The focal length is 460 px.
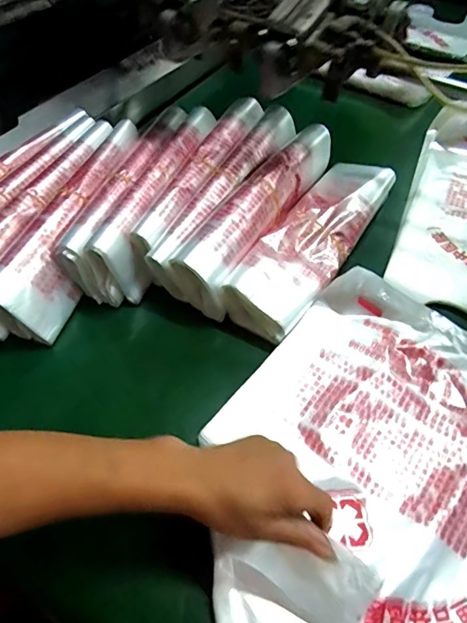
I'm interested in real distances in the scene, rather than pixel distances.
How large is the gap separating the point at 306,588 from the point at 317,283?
301 mm

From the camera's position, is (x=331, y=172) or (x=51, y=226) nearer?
(x=51, y=226)

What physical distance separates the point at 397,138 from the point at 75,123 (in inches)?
21.62

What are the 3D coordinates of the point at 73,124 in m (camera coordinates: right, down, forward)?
(-0.210, -0.245, 0.598)

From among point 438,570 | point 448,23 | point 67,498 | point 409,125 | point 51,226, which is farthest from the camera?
point 448,23

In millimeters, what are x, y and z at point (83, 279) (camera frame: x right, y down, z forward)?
(-164, -35, 497)

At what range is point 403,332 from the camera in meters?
0.48

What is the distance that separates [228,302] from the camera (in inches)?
19.39

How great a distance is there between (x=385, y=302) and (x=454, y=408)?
0.13m

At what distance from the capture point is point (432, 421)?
0.43 m

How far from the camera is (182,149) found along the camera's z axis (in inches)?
22.89

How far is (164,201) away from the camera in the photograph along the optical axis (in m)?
0.52

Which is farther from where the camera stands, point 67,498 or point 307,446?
point 307,446

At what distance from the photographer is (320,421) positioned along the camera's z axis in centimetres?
43.4

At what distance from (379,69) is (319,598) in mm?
533

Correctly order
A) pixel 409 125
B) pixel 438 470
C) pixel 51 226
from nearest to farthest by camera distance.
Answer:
pixel 438 470
pixel 51 226
pixel 409 125

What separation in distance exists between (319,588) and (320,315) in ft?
0.86

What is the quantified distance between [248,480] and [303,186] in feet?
1.33

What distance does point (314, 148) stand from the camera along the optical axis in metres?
0.60

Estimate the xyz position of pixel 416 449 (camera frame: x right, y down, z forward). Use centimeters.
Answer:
(17.0, 12.7, 42.1)

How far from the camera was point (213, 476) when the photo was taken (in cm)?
31.0

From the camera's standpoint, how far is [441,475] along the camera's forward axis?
15.87 inches

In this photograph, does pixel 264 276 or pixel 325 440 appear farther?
pixel 264 276
